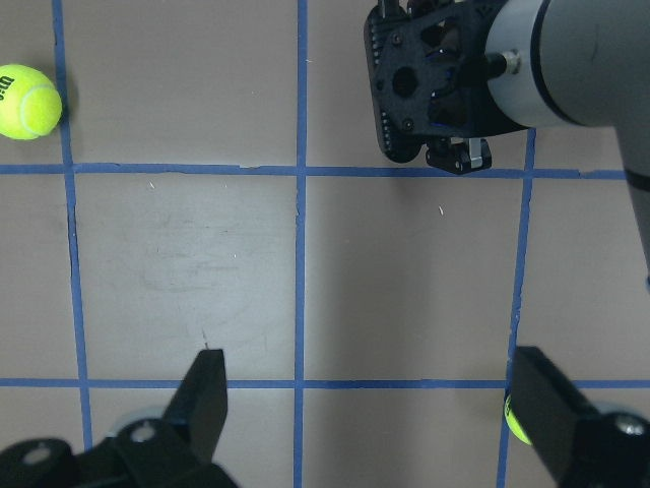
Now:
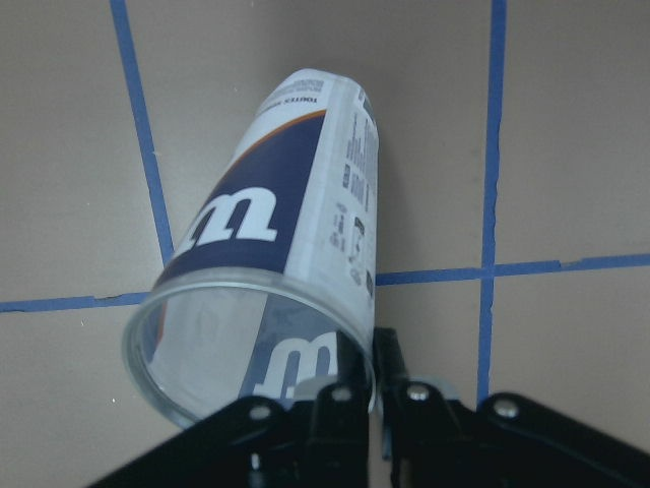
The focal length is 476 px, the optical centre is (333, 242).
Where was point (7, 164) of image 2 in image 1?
[200, 57]
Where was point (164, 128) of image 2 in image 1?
[316, 43]
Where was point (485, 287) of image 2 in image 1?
[526, 185]
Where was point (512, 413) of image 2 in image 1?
on the gripper
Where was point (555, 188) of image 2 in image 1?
hidden
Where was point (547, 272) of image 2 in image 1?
[570, 178]
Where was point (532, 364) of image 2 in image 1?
[557, 253]
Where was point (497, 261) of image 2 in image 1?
[535, 166]
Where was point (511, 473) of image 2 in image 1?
on the gripper
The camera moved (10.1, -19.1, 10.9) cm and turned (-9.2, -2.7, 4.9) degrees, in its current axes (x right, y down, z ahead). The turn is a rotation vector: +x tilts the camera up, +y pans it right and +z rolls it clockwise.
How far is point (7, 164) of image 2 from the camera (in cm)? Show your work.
Match in image 1: (200, 57)
Lens distortion: small
Without the rotation = (200, 57) rotated by (9.2, 2.7, -4.9) degrees = (195, -22)
Disparity in x = 195 - 7 = 188 px
Pixels from centre = 195 - 333 = -138 px
Depth = (focal length · move right - pixels from centre · move ahead) / disparity = (476 · 10.1 - (-138) · 10.9) / 188 = (4807.6 - (-1504.2)) / 188 = 6311.8 / 188 = 33.6 cm
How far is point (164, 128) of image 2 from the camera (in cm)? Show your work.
Match in image 1: (316, 43)
Lens distortion: small
Without the rotation = (316, 43) rotated by (9.2, 2.7, -4.9) degrees = (316, -52)
Disparity in y = -52 - 128 = -180 px
Pixels from centre = -52 - 242 = -294 px
Depth = (focal length · move down - pixels from centre · move ahead) / disparity = (476 · (-19.1) - (-294) · 10.9) / (-180) = (-9091.6 - (-3204.6)) / (-180) = -5887 / (-180) = 32.7 cm
